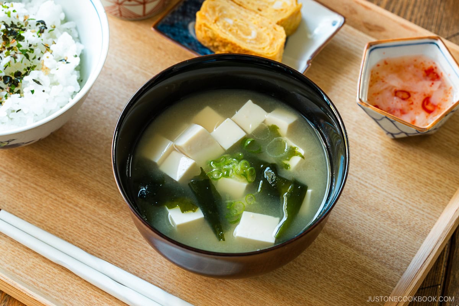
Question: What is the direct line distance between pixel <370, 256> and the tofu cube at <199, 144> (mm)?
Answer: approx 106mm

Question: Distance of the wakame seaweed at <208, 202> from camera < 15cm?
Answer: No

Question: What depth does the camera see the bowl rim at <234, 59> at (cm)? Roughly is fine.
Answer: The bowl rim at <234, 59> sits about 34cm away.

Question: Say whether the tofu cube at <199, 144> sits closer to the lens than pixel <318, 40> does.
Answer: Yes

